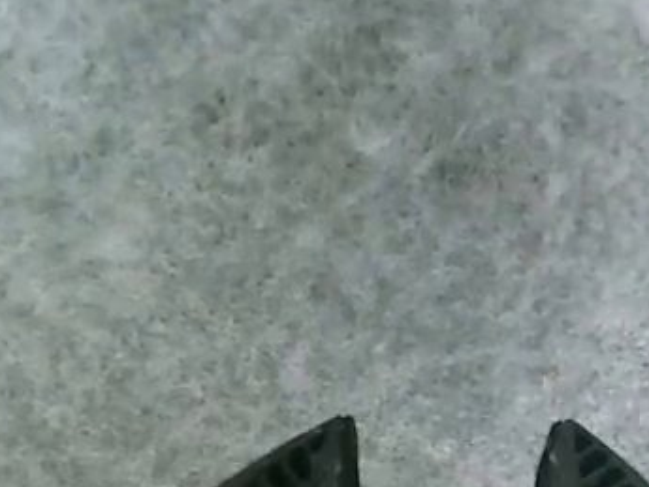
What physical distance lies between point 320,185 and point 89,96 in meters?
0.041

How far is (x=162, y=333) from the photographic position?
150 millimetres

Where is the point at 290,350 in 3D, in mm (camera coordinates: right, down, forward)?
(-6, 19, 149)

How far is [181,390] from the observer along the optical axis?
5.89 inches

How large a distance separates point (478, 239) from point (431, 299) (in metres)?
0.013

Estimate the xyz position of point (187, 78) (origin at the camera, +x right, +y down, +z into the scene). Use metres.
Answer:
(-0.023, -0.028, 0.149)

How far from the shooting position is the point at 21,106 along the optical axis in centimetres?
15.0

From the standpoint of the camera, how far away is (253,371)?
5.88 inches

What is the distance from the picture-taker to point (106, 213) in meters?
0.150

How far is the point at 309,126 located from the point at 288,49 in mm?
13

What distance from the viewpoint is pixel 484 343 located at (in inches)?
5.84

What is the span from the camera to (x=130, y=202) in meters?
0.149

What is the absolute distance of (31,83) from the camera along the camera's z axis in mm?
150

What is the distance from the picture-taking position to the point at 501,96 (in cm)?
14.8

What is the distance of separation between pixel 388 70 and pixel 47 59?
2.21 inches

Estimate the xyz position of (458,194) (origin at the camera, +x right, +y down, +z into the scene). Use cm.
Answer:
(2.3, -0.9, 14.8)
